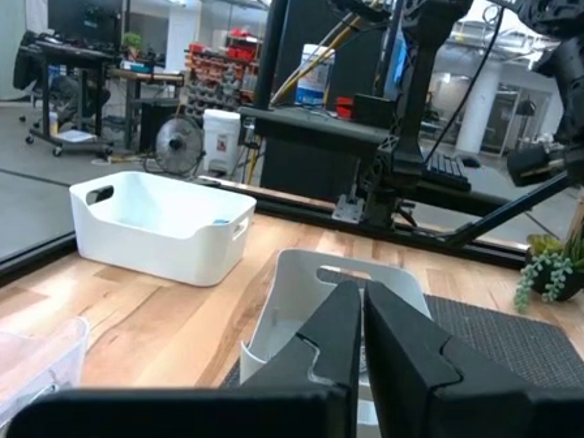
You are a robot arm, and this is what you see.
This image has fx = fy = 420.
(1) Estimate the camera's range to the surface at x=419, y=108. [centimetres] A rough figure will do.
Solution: 68 centimetres
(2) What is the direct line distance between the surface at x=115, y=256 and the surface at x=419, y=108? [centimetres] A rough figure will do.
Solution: 52 centimetres
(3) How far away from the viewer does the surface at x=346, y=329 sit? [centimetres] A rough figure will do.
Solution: 8 centimetres
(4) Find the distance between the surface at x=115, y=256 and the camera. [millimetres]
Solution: 628 millimetres
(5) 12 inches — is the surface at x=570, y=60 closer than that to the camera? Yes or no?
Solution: no
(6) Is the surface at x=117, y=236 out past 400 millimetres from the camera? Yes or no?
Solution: yes
